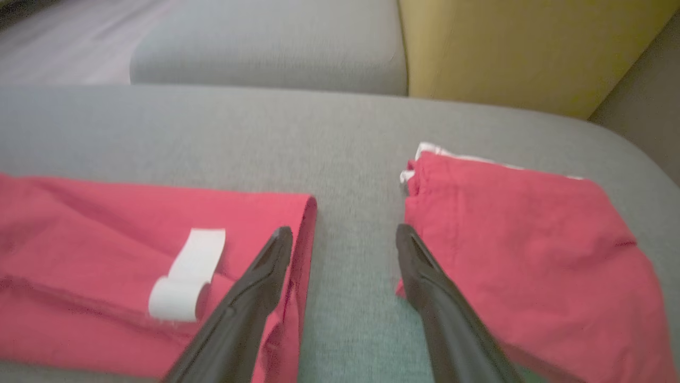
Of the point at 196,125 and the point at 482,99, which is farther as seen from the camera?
the point at 482,99

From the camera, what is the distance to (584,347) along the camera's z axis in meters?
0.12

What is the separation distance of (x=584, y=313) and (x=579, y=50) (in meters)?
0.41

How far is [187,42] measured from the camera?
48.1 cm

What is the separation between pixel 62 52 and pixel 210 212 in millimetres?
1914

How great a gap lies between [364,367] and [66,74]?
174.6cm

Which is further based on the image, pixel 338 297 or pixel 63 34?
pixel 63 34

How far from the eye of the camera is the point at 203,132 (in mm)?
271

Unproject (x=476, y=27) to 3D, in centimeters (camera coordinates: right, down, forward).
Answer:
(18.4, -25.1, 34.8)

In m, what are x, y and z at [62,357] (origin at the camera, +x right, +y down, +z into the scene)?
(-0.158, 0.082, 0.138)

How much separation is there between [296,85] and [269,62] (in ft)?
0.20

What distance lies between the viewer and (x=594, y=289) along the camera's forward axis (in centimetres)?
14.0

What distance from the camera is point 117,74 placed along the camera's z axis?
1.10 meters

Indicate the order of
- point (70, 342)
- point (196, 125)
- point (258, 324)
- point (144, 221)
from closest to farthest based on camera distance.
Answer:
point (258, 324) < point (70, 342) < point (144, 221) < point (196, 125)

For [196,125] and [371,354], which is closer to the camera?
[371,354]

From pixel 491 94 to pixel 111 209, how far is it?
1.645 feet

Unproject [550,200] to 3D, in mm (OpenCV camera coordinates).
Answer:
(147, -9, 181)

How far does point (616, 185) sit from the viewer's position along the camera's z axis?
25.1 cm

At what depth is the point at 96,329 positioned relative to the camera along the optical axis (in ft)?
0.47

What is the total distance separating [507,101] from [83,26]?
230.2 centimetres

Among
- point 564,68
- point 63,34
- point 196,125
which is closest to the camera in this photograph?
point 196,125

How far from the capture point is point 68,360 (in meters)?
0.14

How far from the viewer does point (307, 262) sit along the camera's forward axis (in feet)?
0.59
